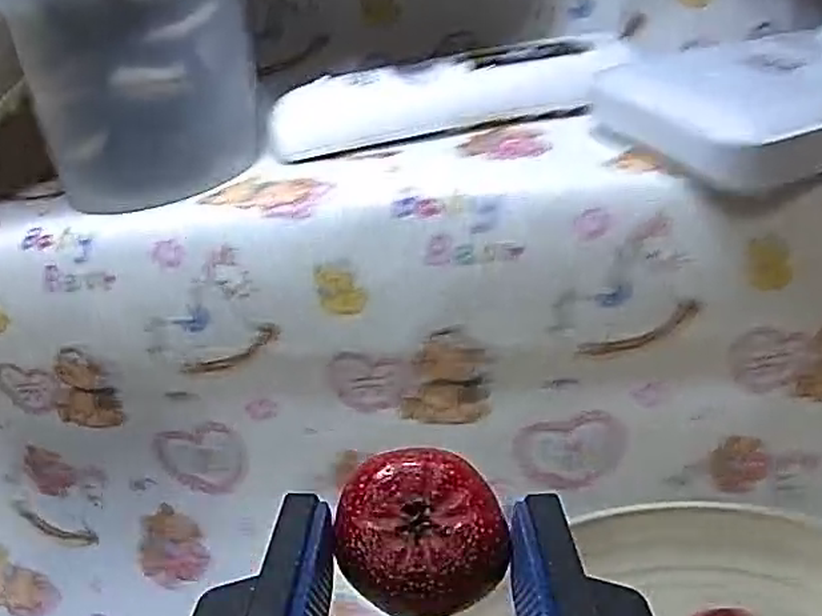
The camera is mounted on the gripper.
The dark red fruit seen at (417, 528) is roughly 2.5 cm across.
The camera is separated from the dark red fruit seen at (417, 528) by 11.6 cm.
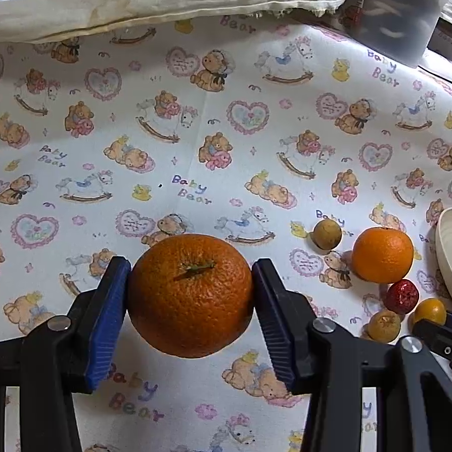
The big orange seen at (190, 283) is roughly 4.4 cm across.
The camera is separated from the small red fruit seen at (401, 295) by 17.5 cm.
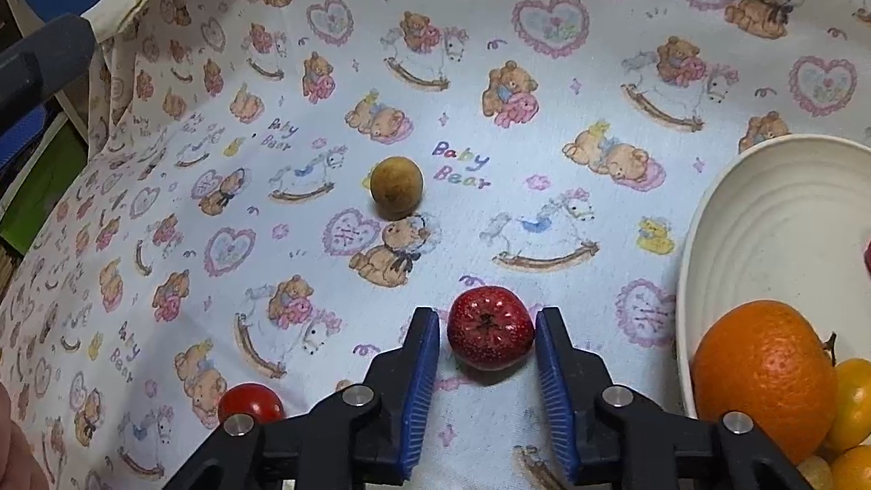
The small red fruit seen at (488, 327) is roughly 2.6 cm across.
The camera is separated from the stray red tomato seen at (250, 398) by 11.1 cm.
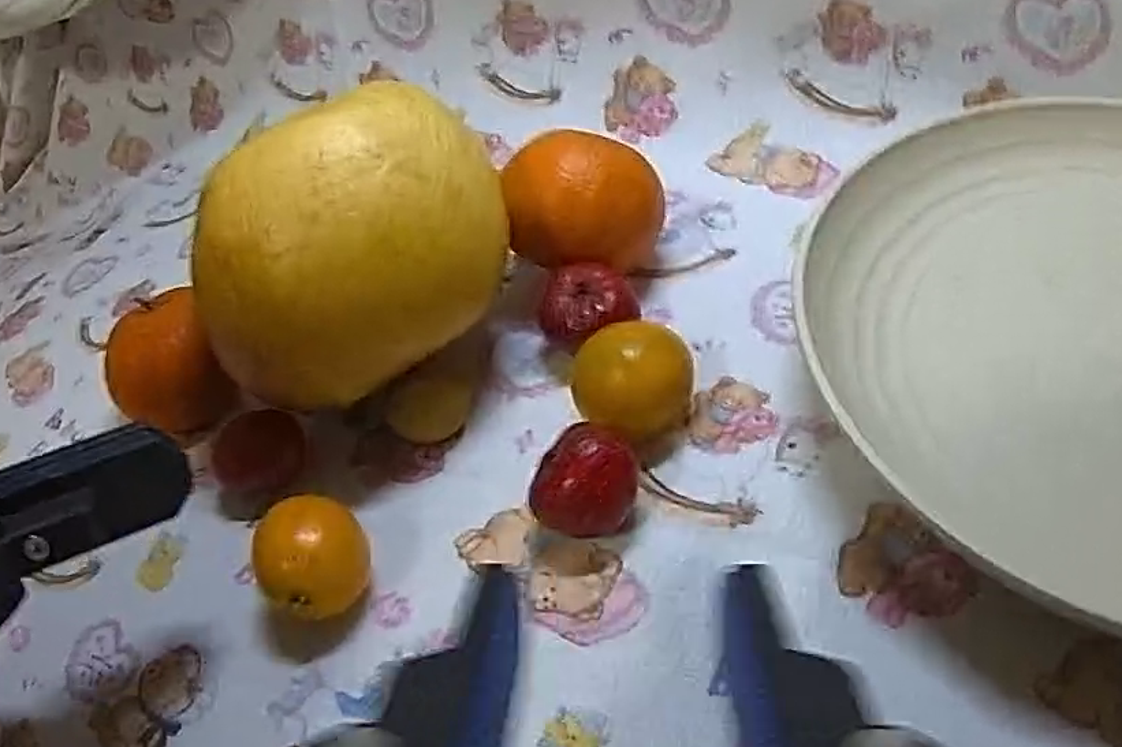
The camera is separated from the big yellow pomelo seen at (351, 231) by 17.5 cm.
